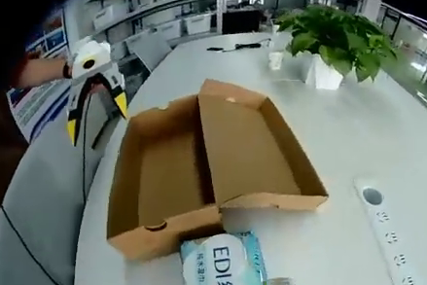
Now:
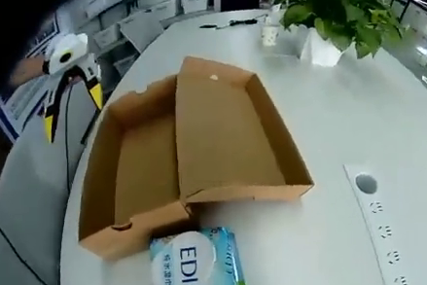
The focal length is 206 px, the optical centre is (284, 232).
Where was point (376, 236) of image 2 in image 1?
[383, 242]
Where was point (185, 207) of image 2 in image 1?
[218, 212]
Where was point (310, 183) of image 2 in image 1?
[325, 195]
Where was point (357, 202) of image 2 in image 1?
[365, 213]
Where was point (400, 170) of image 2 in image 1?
[401, 183]
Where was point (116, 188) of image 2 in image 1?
[138, 196]
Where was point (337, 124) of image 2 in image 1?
[343, 143]
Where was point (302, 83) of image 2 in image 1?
[310, 105]
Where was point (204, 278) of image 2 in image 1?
[237, 274]
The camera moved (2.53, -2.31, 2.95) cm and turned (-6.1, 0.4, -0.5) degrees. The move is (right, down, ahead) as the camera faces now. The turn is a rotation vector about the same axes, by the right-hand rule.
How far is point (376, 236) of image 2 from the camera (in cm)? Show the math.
In image 1: (383, 242)
Lens distortion: too large to triangulate
Depth by eye ≈ 29.2 cm
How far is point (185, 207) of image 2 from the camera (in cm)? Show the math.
In image 1: (218, 212)
Lens distortion: too large to triangulate
Depth by eye ≈ 19.3 cm
